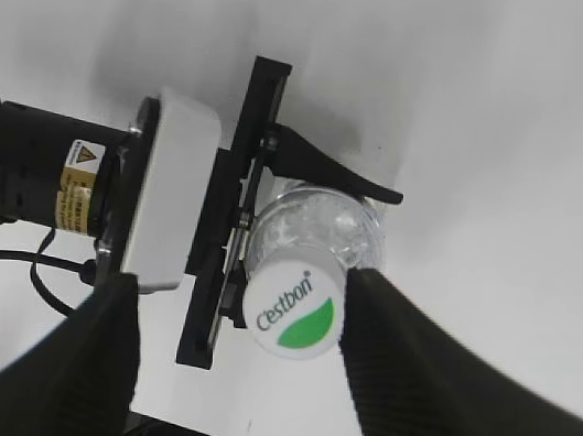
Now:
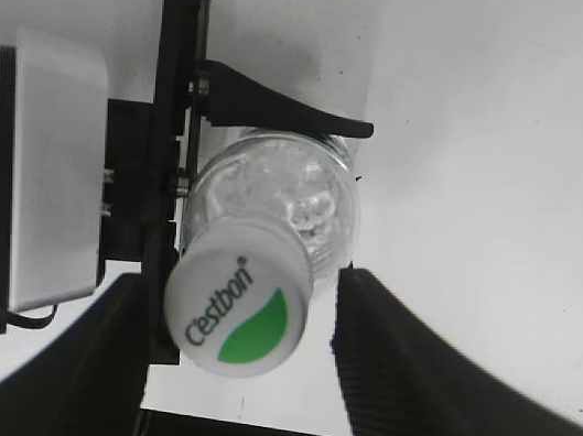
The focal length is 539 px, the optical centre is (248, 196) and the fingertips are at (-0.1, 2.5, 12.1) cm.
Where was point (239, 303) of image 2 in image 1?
[300, 304]
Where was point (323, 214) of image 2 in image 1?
[357, 255]
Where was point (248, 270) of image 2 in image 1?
[310, 281]
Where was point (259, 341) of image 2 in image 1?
[310, 334]
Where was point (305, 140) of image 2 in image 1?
[348, 197]
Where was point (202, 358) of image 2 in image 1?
[265, 341]
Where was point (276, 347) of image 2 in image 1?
[320, 340]
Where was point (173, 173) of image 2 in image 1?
[237, 207]
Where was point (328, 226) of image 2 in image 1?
[361, 263]
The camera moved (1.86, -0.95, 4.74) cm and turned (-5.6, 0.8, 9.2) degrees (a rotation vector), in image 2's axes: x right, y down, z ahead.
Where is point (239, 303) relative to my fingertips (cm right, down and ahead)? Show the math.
Match in image 1: (300, 304)
Lens distortion: small
Without the rotation = (300, 304) rotated by (5.6, -0.8, -9.2) degrees = (304, 241)
Disparity in x = 304 - 239 = 65 px
Pixels from centre = 304 - 248 = 56 px
Depth = (focal length * move right - pixels from centre * move ahead) / disparity = (539 * 1.86 - 56 * 4.74) / 65 = (1002.54 - 265.44) / 65 = 737.1 / 65 = 11.3 cm
Right of the camera = (x - centre x) * depth / focal length = (239 - 248) * 11.3 / 539 = -0.2 cm
Down from the camera = (y - centre y) * depth / focal length = (303 - 196) * 11.3 / 539 = 2.2 cm
Offset = (right, down, depth) - fingertips = (-0.2, 2.2, 11.3) - (-0.1, 2.5, 12.1) = (-0.1, -0.3, -0.8) cm
Is that point where the fingertips would close? yes
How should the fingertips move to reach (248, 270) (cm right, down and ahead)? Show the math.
Match in image 1: (310, 281)
Lens distortion: small
Without the rotation = (310, 281) rotated by (5.6, -0.8, -9.2) degrees = (310, 218)
Disparity in x = 310 - 248 = 62 px
Pixels from centre = 310 - 248 = 62 px
Depth = (focal length * move right - pixels from centre * move ahead) / disparity = (539 * 1.86 - 62 * 4.74) / 62 = (1002.54 - 293.88) / 62 = 708.66 / 62 = 11.4 cm
Right of the camera = (x - centre x) * depth / focal length = (248 - 248) * 11.4 / 539 = 0.0 cm
Down from the camera = (y - centre y) * depth / focal length = (270 - 196) * 11.4 / 539 = 1.6 cm
Offset = (right, down, depth) - fingertips = (0.0, 1.6, 11.4) - (-0.1, 2.5, 12.1) = (0.1, -0.9, -0.7) cm
Is that point where the fingertips would close? maybe
